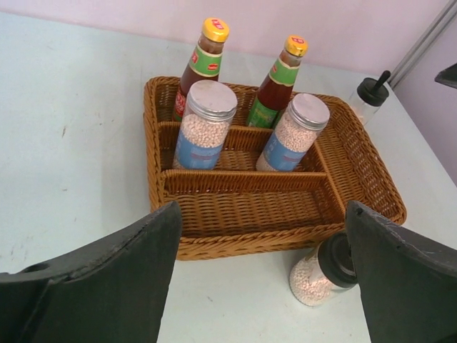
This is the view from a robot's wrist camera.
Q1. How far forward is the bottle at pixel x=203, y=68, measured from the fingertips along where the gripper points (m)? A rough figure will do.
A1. 0.28 m.

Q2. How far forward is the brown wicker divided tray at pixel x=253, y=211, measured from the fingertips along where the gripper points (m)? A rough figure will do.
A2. 0.17 m.

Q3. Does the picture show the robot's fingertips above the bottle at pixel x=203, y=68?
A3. No.

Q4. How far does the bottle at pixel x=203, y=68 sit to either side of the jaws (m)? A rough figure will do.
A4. My estimate is 0.08 m to the left.

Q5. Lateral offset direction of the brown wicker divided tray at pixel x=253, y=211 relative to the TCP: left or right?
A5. It's left for the brown wicker divided tray at pixel x=253, y=211.

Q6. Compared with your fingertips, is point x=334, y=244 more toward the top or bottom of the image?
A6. Point x=334, y=244 is nearer the bottom of the image than the fingertips.

